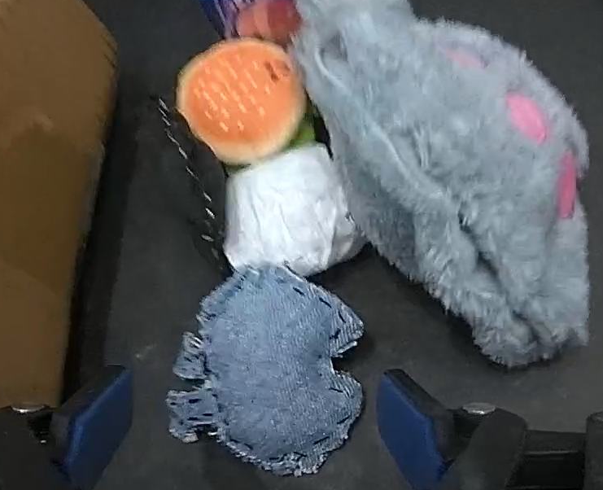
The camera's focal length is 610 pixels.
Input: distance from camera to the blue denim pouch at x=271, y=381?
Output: ~6.6 inches
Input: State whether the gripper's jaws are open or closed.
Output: Open
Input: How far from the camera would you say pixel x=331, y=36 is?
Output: ~6.1 inches
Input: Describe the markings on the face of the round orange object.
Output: It has many short, pale dashes scattered across its orange face.
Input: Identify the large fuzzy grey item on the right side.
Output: It looks like a fluffy grey plush item with pink patches.
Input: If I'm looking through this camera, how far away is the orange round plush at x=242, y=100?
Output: ~8.1 inches
